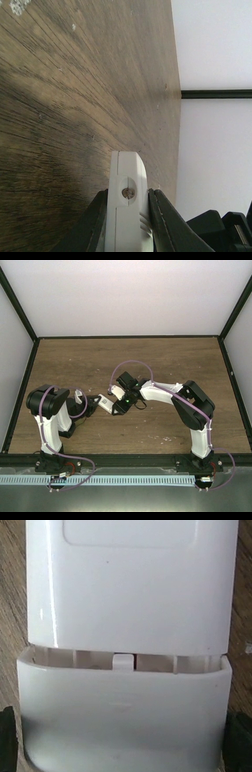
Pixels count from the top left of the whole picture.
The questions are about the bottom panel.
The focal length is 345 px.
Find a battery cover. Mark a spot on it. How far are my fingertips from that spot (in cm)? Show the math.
Where the fingertips would meet: pixel (132, 733), depth ≈ 9.5 cm
Battery cover: pixel (124, 715), depth ≈ 8.6 cm
Ahead = object depth − fingertip depth = 8.6 − 9.5 = -0.9 cm
Right of the fingertips ≈ -0.2 cm
Down from the fingertips ≈ -0.8 cm
Total distance = √(ahead² + right² + down²) = √((-0.9)² + (-0.2)² + (-0.8)²) = 1.2 cm
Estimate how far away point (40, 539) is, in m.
0.09
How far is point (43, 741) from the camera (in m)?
0.09
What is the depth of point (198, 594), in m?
0.08
